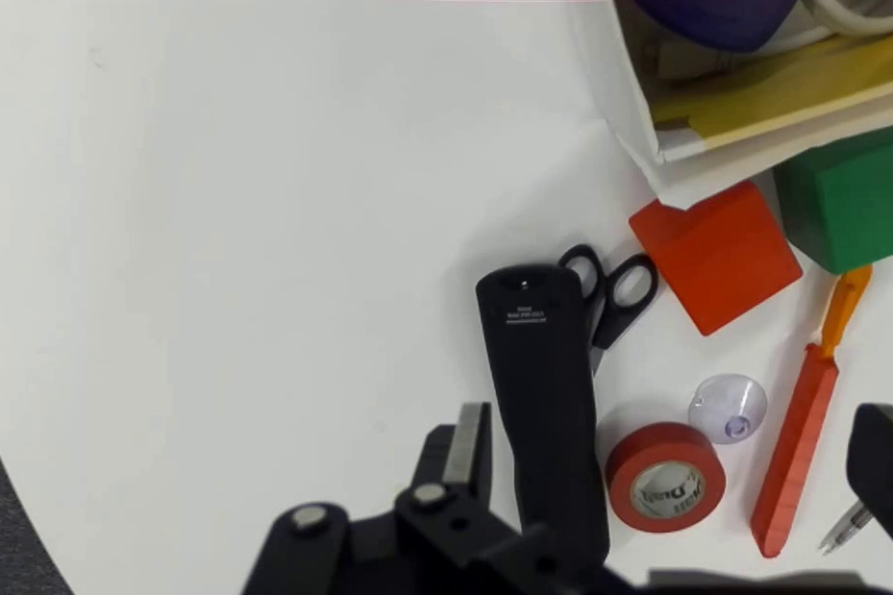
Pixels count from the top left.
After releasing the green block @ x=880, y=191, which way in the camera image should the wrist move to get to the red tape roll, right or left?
Left
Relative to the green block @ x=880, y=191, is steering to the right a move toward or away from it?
Toward
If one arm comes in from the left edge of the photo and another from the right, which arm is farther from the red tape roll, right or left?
Left
